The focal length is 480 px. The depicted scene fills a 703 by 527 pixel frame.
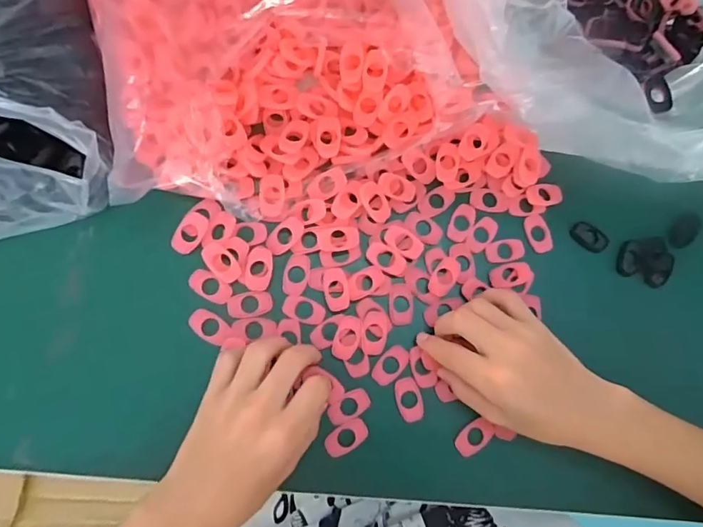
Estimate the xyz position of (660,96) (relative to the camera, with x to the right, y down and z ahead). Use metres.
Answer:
(0.265, -0.143, 0.387)

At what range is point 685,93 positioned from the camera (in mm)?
391

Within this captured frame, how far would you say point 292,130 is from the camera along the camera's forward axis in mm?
384

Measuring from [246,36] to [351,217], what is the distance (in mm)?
168

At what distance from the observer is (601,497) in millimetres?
332

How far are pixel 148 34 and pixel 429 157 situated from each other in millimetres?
236

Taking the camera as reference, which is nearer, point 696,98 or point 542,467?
point 542,467

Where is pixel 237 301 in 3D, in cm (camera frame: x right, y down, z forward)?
(-8.6, 2.9, 37.2)

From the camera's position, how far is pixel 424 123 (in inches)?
15.14

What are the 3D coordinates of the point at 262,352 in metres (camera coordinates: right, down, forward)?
(-0.058, 0.058, 0.319)

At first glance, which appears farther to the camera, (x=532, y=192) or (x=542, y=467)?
(x=532, y=192)

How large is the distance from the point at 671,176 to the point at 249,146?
0.341m

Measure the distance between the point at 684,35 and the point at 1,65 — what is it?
0.584 meters

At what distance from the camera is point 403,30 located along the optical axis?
376mm

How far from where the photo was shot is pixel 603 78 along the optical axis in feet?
1.123

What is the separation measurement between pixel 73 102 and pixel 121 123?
5.4 centimetres

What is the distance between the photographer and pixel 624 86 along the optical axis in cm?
35.0

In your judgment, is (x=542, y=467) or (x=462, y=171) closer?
(x=542, y=467)

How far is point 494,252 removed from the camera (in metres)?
0.384

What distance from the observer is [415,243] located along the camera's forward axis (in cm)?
38.0

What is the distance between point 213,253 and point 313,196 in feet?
0.285
